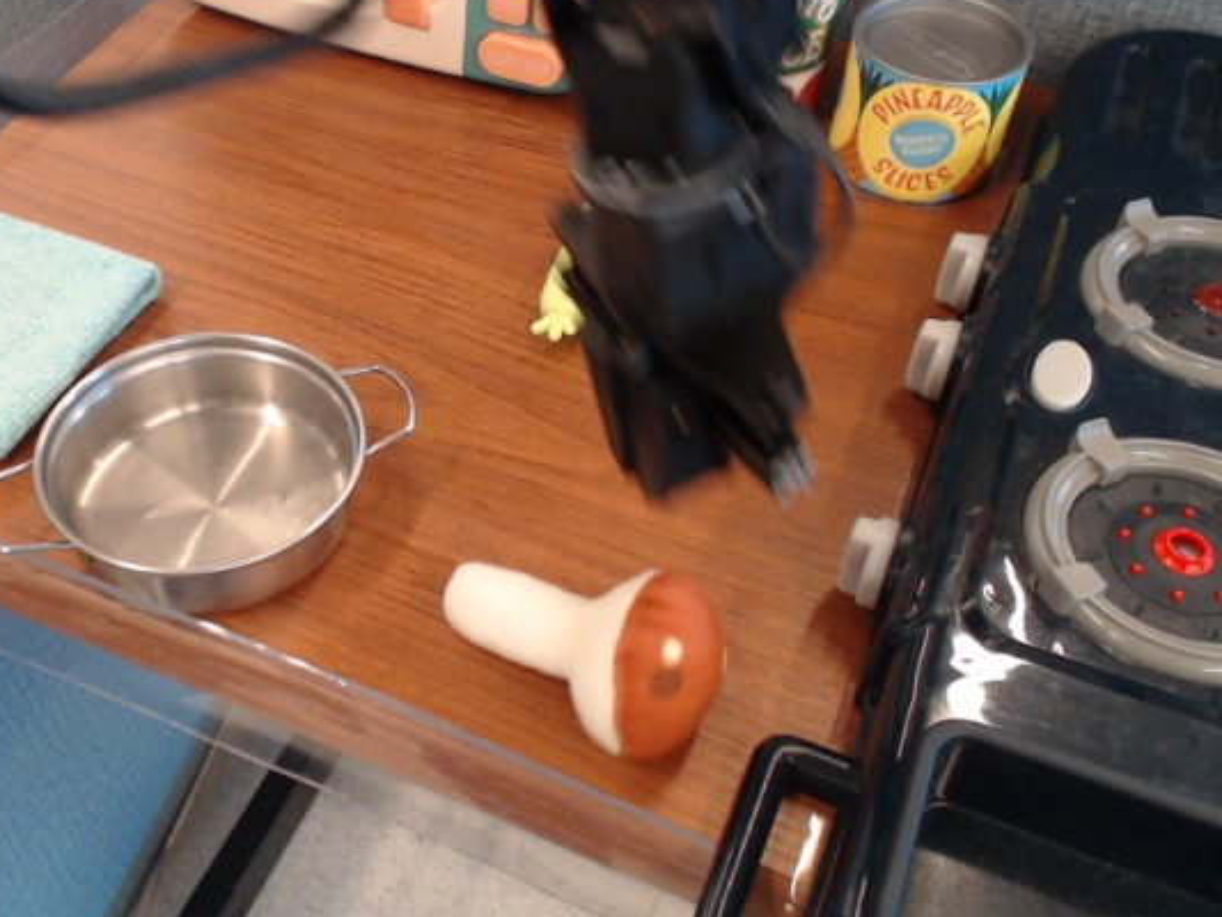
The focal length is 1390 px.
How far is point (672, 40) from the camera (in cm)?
27.9
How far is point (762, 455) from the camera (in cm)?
32.6
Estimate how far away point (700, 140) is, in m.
0.294
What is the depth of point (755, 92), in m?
0.292
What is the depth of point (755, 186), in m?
0.313
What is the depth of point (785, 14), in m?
0.295
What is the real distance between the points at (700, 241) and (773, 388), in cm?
3.7
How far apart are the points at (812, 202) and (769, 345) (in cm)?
3.5
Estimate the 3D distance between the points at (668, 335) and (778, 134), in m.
0.053
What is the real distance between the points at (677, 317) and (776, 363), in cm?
2.5
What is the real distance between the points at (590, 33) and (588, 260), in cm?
8.2
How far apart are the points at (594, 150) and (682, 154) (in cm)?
2.2
